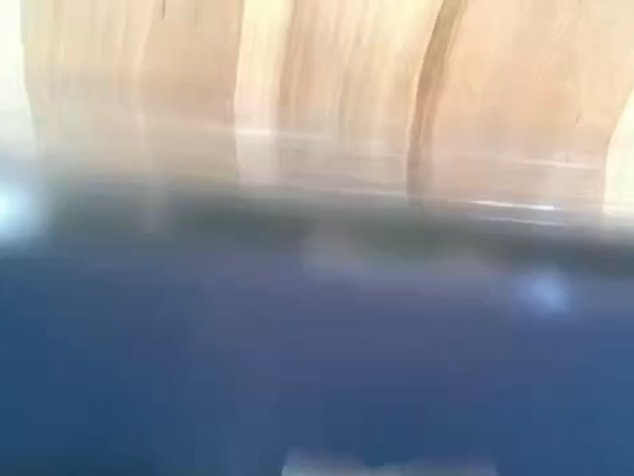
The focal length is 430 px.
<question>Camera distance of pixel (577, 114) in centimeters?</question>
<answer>11.6</answer>
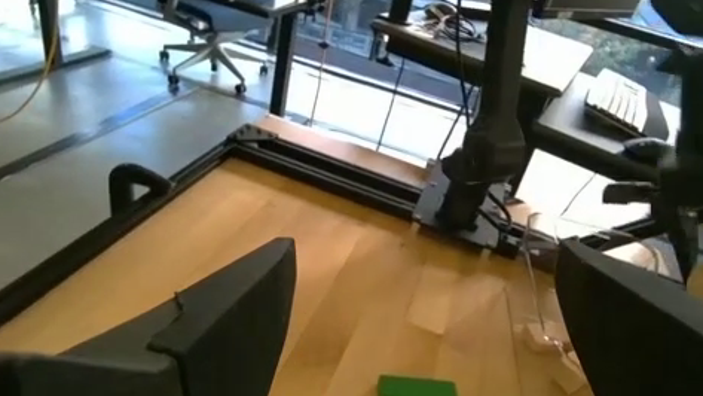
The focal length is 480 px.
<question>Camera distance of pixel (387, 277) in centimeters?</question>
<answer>61.2</answer>
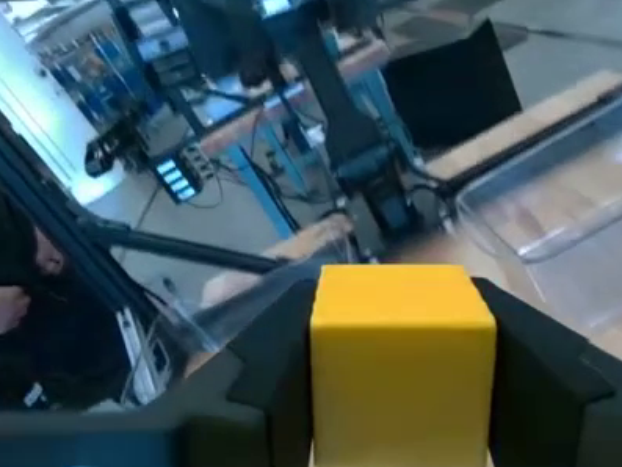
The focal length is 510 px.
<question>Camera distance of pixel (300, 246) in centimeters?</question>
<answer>77.8</answer>
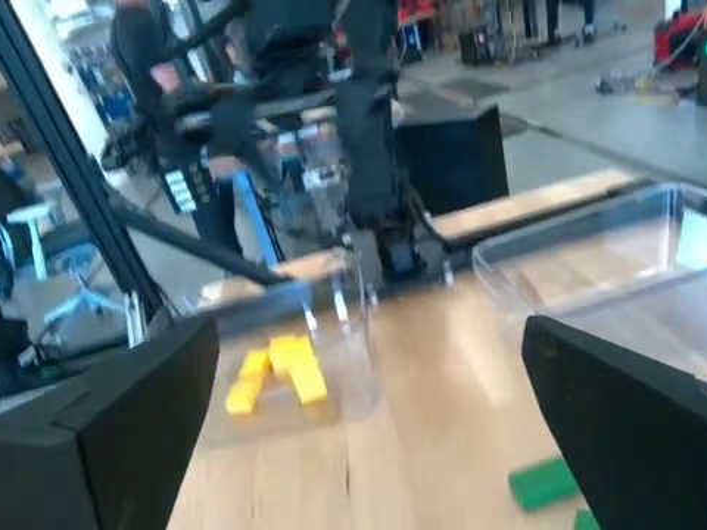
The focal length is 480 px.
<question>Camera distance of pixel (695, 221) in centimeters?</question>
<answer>49.9</answer>
